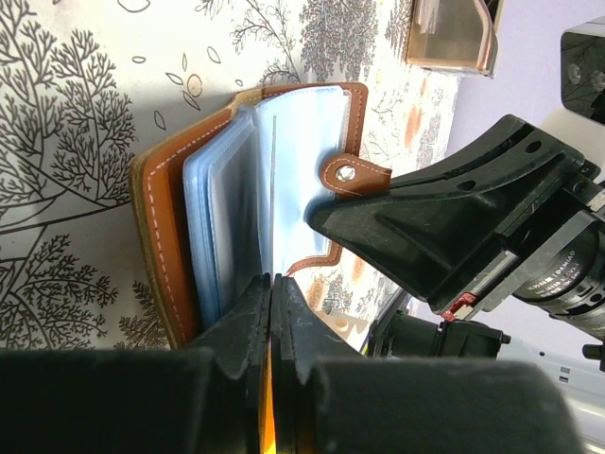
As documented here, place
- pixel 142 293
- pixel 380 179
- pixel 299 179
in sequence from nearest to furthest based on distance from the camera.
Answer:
pixel 142 293 < pixel 299 179 < pixel 380 179

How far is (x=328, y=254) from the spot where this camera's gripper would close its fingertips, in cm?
10.0

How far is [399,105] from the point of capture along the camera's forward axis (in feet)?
1.273

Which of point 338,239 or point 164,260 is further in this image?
point 338,239

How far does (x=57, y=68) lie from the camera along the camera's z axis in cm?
9.0

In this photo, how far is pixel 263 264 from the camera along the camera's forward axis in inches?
6.02

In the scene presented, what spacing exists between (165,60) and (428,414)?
0.393 ft

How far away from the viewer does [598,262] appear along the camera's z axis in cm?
22.2

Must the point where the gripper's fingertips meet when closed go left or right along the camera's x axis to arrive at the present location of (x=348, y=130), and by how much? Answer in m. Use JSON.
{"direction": "right", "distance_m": 0.033}

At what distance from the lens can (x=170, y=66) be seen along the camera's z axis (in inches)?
4.78

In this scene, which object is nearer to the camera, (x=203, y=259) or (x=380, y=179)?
(x=203, y=259)

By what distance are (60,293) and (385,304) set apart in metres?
0.496

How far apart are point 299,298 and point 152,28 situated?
0.282 feet

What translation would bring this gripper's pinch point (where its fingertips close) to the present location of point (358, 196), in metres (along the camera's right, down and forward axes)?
(0.040, -0.036, 0.066)

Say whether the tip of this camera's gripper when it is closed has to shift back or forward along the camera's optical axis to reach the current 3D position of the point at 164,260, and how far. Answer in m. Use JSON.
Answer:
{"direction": "back", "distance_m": 0.050}

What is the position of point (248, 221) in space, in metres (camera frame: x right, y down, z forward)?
(-0.019, -0.002, 0.139)

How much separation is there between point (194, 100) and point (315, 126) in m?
0.064

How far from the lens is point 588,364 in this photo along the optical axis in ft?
1.492

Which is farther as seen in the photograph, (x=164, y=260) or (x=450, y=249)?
(x=450, y=249)

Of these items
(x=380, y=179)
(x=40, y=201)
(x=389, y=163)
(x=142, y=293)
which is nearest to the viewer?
(x=40, y=201)

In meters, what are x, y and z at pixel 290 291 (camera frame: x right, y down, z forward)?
(-0.004, 0.019, 0.118)

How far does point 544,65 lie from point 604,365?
23.99 inches

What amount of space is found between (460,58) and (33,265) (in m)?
0.361

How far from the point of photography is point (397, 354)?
559mm

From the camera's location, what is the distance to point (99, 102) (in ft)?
0.333

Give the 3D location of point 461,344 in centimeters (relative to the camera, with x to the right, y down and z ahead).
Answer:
(20.0, 14.9, 52.1)

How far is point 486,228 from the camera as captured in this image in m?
0.206
